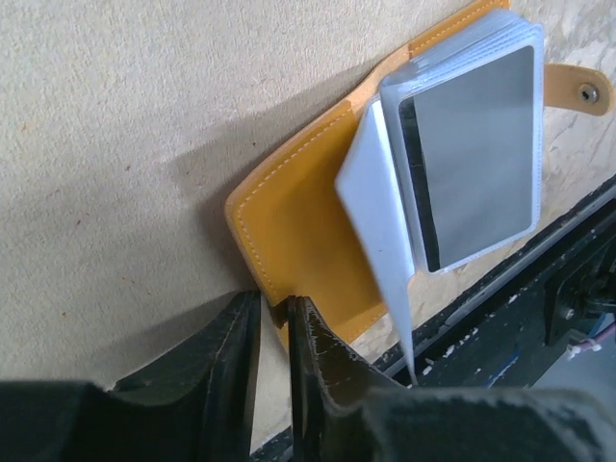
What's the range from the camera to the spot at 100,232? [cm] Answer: ~11.4 cm.
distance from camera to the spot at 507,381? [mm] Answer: ~332 mm.
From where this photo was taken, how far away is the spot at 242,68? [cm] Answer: ~12.3 cm.
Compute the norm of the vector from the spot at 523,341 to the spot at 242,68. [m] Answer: ~0.308 m.
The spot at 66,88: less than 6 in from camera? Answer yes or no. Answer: Yes.
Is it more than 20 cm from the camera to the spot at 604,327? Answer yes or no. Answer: Yes.
